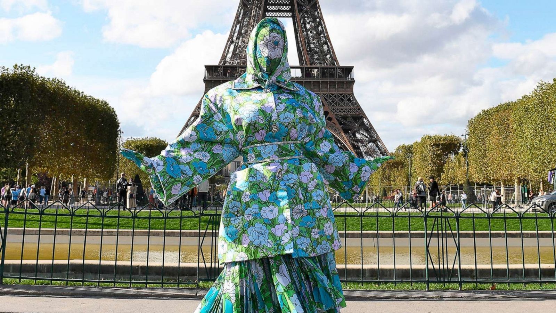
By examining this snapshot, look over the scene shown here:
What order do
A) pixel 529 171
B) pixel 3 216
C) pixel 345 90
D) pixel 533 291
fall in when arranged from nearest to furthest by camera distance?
pixel 533 291
pixel 3 216
pixel 529 171
pixel 345 90

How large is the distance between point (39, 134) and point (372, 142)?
24388 millimetres

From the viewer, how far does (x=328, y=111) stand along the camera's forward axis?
37.5 meters

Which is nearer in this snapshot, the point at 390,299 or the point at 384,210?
the point at 390,299

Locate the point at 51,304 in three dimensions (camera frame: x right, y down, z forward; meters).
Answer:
(-2.02, 1.32, 4.18)

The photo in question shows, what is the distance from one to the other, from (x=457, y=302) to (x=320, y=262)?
2.50m

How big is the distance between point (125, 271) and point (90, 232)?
5.35 m

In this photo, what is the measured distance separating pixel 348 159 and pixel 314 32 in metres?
42.1

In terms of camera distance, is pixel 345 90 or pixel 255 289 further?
pixel 345 90

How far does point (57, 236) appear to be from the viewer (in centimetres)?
1104

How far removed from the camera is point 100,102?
30.4 m

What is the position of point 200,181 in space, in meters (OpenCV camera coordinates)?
(-0.45, 0.14, 2.71)

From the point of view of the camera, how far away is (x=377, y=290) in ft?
16.1

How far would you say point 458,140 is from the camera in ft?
148

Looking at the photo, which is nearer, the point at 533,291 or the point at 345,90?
the point at 533,291

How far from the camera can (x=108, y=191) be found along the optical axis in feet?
92.5

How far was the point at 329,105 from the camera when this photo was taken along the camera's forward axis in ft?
128

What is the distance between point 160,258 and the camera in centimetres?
780

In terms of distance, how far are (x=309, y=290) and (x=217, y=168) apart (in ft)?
2.87

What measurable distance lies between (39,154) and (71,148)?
234 centimetres

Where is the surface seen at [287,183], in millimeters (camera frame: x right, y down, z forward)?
(54, 148, 2543)

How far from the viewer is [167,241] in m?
10.2

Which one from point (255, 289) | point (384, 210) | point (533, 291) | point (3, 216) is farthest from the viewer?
point (384, 210)
